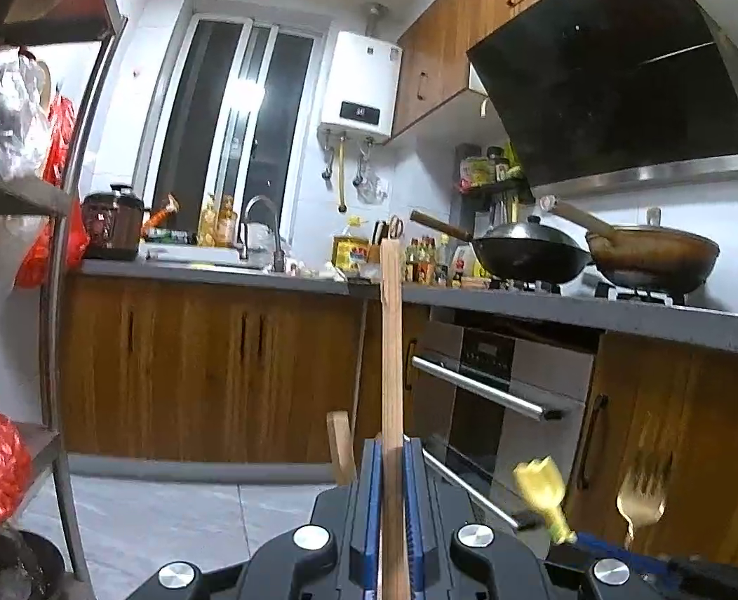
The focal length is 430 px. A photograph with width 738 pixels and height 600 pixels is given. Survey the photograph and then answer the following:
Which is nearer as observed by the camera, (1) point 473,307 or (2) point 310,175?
(1) point 473,307

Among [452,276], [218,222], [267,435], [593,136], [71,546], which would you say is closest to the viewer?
[71,546]

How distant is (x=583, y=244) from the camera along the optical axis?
4.298 ft

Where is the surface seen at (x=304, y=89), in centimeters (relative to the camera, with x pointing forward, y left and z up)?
(215.6, 36.0, 115.9)

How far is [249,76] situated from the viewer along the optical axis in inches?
80.66

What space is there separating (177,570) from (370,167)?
7.128ft

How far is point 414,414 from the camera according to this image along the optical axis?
44.55 inches

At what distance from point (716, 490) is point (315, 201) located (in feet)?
6.465

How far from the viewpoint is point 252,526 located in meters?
1.193

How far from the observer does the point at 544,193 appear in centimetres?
144.8

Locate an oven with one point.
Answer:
[492,380]

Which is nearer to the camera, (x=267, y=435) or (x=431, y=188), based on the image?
(x=267, y=435)

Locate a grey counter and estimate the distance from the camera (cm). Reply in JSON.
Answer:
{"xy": [709, 324], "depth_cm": 38.5}

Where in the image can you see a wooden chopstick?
[391, 338]

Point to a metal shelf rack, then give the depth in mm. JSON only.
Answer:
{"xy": [50, 380], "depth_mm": 627}

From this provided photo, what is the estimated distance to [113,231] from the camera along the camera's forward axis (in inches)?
54.14

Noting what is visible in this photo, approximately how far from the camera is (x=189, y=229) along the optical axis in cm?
198.5

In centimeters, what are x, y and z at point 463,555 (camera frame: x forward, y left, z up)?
(6.9, -1.7, -4.7)

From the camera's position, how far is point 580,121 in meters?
1.133

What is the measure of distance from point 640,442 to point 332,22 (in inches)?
95.08

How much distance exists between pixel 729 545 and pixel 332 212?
6.568 ft
